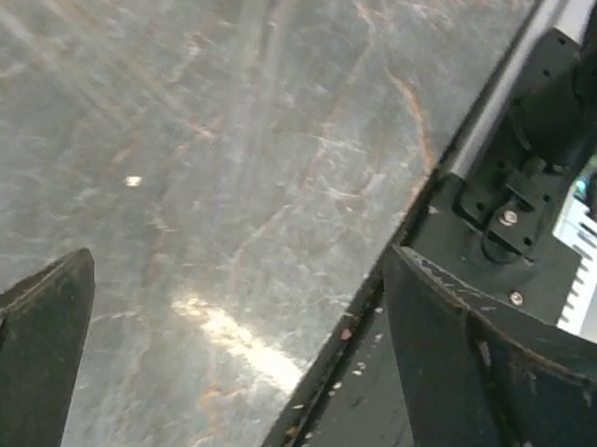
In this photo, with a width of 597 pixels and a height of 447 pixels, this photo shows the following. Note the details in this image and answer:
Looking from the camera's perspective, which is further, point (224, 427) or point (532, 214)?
point (532, 214)

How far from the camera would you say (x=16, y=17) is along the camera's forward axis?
331 mm

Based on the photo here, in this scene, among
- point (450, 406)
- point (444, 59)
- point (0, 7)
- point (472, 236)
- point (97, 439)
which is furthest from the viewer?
point (444, 59)

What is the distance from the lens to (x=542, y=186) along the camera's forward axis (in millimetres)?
411

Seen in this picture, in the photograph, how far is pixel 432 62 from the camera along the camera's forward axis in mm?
430

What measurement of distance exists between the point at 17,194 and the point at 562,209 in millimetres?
369

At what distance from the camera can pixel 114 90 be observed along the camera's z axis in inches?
13.37

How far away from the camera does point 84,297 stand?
138 mm

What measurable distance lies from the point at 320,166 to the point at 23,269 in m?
0.192

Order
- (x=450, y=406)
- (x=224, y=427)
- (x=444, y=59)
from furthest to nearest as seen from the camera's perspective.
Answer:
(x=444, y=59)
(x=224, y=427)
(x=450, y=406)

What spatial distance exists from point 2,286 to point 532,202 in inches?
13.49

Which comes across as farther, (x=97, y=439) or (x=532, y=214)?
(x=532, y=214)

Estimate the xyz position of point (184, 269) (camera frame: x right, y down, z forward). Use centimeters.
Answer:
(-6.6, 2.6, 32.4)

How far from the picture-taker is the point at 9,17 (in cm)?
33.0

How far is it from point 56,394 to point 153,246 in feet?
0.683

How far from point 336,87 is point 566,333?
320mm

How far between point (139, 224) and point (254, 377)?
0.360ft

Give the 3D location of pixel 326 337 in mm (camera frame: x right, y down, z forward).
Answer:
(16, 68, 341)

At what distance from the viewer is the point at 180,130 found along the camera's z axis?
0.347m

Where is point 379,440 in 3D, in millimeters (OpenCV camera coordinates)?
(45, 124, 332)

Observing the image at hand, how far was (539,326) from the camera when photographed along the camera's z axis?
98mm

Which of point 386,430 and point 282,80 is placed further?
point 282,80

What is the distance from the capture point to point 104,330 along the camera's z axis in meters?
0.300
